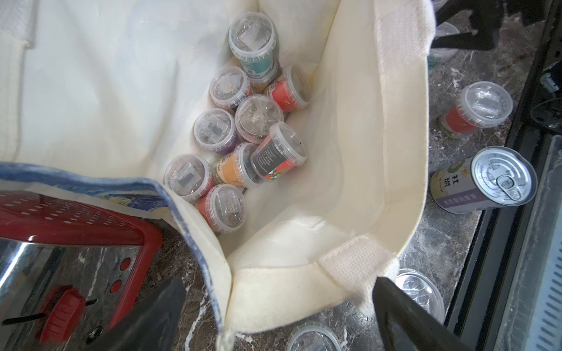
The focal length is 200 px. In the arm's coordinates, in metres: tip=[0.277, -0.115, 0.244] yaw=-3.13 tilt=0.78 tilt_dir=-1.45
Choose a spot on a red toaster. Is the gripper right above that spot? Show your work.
Red toaster: at (70, 243)
Spot straight below the gripper: (282, 278)
Offset right in the picture ≈ -0.236 m
Offset up in the picture ≈ 0.019 m
Picture right, in the arm's axes = (cos(yaw), sin(yaw)) = (cos(-3.13), sin(-3.13)) = (-1.000, -0.012)
Picture up, in the arm's axes = (-sin(yaw), cos(yaw)) = (0.012, -1.000)
Move = offset right × picture right + offset up × picture up = -0.236 × (-1.000, -0.012) + 0.019 × (0.012, -1.000) = (0.236, -0.016) m
Goal = tip + move = (0.277, -0.115) + (0.236, -0.016) = (0.513, -0.131) m
Distance to move = √(0.236² + (-0.016)²) = 0.237 m
Lined up (within 0.02 m)? 0.237 ≥ 0.02, so no
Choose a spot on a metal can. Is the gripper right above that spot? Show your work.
Metal can: at (483, 179)
Spot straight below the gripper: (282, 278)
Offset right in the picture ≈ 0.249 m
Offset up in the picture ≈ 0.088 m
Picture right, in the arm's axes = (cos(yaw), sin(yaw)) = (cos(-3.13), sin(-3.13)) = (-1.000, -0.012)
Picture up, in the arm's axes = (-sin(yaw), cos(yaw)) = (0.012, -1.000)
Move = offset right × picture right + offset up × picture up = 0.249 × (-1.000, -0.012) + 0.088 × (0.012, -1.000) = (-0.248, -0.091) m
Goal = tip + move = (0.277, -0.115) + (-0.248, -0.091) = (0.029, -0.206) m
Distance to move = √((-0.248)² + (-0.091)²) = 0.264 m
Lined up (within 0.02 m)? 0.264 ≥ 0.02, so no
